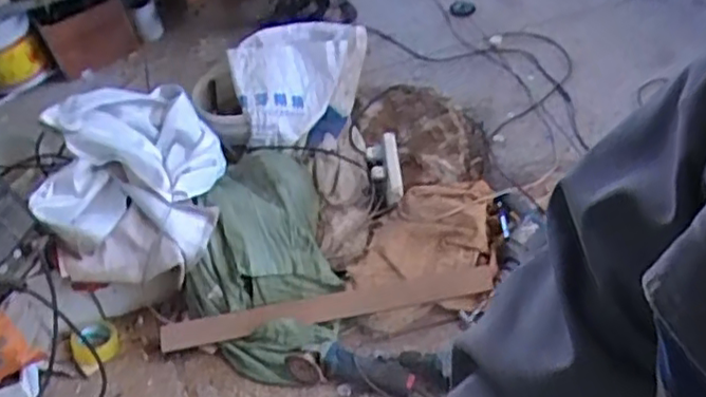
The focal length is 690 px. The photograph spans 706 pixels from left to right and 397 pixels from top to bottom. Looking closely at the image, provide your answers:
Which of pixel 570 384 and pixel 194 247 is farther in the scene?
pixel 194 247

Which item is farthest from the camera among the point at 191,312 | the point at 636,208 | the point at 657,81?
the point at 657,81

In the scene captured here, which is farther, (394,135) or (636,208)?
(394,135)

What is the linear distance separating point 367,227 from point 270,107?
15.98 inches

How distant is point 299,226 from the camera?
1.73 m

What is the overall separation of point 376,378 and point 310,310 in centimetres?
24.1

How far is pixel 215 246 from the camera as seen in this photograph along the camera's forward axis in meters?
1.69

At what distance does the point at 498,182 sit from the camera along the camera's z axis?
191.6cm

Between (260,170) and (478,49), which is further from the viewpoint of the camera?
(478,49)

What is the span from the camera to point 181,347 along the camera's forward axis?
66.34 inches

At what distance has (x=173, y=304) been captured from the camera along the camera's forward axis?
1724 mm

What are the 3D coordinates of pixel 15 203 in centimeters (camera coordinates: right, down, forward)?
(-75.6, 1.1, 154.8)

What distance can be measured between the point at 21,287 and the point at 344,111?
912 mm

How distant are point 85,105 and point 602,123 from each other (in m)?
1.48

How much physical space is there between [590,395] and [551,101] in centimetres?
191.2

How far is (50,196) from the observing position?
5.339 feet

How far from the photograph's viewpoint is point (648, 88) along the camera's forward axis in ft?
7.28

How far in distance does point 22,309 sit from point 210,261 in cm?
42.6

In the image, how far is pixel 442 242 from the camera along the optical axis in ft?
5.76

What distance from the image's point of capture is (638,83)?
2.24m

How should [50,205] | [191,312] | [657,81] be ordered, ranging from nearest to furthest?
[50,205]
[191,312]
[657,81]

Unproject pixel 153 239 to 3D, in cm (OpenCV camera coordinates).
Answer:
(-46.6, 9.5, 161.7)

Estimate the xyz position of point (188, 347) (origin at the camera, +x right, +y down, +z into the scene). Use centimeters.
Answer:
(-40.3, 36.7, 169.6)
